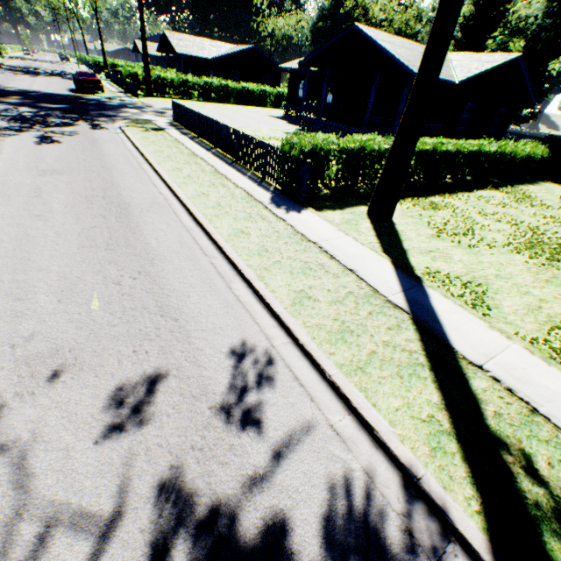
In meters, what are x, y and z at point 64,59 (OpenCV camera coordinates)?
(-59.65, -61.10, 77.44)

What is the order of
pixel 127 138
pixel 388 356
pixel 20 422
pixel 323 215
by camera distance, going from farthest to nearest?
pixel 127 138 > pixel 323 215 > pixel 388 356 > pixel 20 422

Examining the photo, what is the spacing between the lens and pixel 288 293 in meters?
4.99

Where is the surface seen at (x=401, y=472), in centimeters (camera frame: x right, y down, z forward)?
(127, 200, 293)

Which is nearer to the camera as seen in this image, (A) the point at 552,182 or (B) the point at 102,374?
(B) the point at 102,374

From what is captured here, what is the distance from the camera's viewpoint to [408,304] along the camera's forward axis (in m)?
5.18

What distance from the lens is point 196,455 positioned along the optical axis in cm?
281

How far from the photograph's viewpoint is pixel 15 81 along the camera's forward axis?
89.1ft

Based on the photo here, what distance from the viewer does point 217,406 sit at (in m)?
3.26

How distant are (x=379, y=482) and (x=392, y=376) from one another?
1308 millimetres

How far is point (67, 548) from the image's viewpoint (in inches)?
85.5

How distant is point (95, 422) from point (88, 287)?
2473 mm

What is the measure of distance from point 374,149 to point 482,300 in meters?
7.12

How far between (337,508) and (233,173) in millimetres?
10328

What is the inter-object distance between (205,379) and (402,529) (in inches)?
97.6

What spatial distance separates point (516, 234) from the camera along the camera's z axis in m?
9.32

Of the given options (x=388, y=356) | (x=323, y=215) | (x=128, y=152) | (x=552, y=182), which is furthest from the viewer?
(x=552, y=182)

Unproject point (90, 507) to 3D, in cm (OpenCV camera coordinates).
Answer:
(-161, 193, 239)

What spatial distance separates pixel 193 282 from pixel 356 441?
357cm

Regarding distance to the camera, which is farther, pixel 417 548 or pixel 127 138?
pixel 127 138

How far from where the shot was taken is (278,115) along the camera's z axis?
32.2 metres

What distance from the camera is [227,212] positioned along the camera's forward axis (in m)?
7.55

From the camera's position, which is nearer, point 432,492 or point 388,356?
point 432,492
